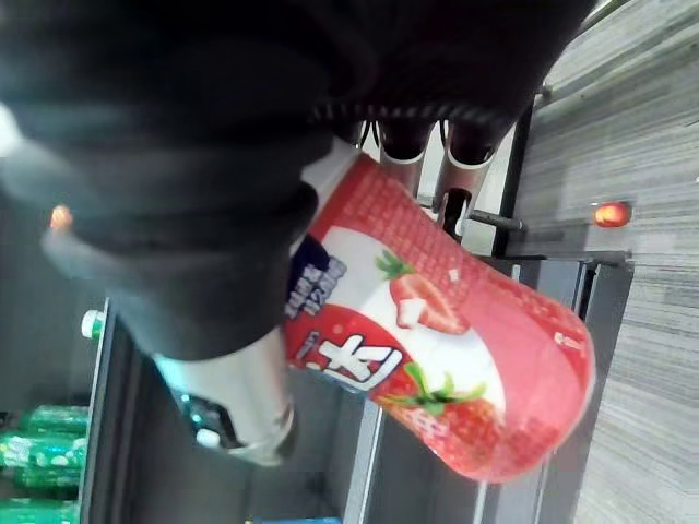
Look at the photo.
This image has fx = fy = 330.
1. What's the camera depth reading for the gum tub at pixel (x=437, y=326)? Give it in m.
0.087 meters
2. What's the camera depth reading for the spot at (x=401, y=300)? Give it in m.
0.085 meters
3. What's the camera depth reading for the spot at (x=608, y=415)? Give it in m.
0.709 meters
